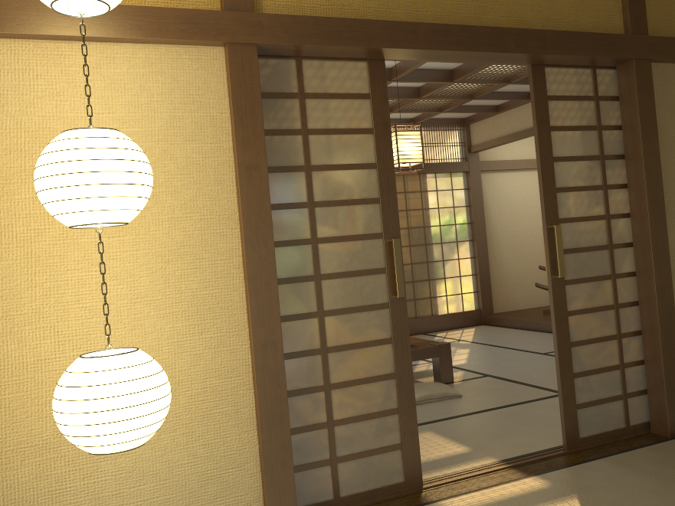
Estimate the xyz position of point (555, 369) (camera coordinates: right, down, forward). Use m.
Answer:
(1.97, 1.06, 6.14)

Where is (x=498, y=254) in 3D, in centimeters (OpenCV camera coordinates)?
(237, 2, 994)

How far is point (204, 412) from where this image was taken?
3003 mm

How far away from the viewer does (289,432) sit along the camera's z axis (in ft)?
10.1

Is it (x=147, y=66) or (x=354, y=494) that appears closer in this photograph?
(x=147, y=66)

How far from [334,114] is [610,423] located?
2.44 metres

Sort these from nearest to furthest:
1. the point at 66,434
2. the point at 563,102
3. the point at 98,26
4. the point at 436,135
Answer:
the point at 66,434
the point at 98,26
the point at 563,102
the point at 436,135

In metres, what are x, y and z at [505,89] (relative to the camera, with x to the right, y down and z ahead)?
(2.01, -1.96, 8.05)

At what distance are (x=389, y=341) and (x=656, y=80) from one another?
2318 mm

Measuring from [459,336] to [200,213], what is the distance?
247 inches

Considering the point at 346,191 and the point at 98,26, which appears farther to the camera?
the point at 346,191

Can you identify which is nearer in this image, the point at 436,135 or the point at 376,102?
the point at 376,102

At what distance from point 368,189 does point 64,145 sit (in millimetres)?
1703

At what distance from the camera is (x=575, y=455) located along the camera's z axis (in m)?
3.80

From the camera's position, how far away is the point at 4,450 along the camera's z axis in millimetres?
2713

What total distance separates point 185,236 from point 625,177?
2.70 meters

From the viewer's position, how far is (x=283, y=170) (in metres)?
3.30

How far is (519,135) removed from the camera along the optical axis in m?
8.64

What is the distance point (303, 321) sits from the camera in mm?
3319

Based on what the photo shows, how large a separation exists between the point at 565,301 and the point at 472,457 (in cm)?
105

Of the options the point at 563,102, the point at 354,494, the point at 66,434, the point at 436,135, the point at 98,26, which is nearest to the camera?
the point at 66,434

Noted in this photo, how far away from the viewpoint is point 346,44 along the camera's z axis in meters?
3.23

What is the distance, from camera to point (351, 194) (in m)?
3.43
